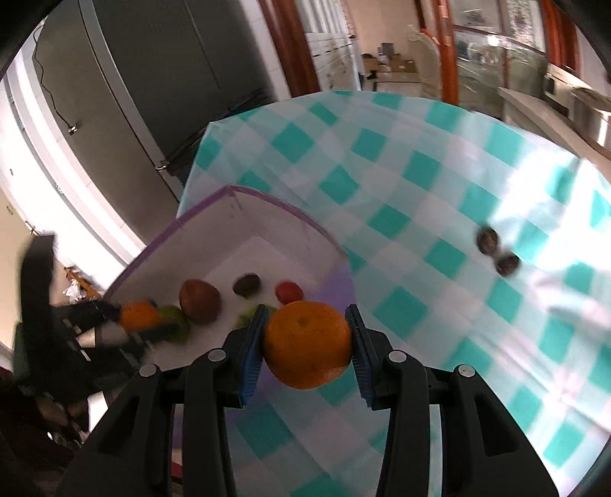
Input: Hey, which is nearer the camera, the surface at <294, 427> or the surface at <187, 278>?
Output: The surface at <294, 427>
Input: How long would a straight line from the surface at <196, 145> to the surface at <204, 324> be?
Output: 56.6cm
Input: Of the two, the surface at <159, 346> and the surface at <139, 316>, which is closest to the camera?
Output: The surface at <139, 316>
